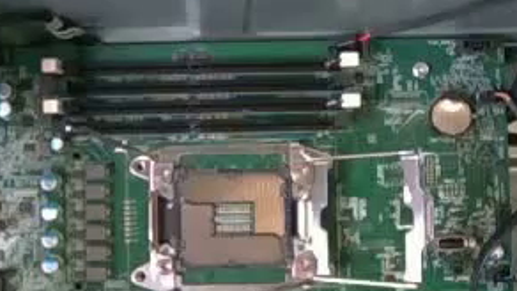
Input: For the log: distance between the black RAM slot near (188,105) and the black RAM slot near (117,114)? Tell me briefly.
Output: Around 0.037m.
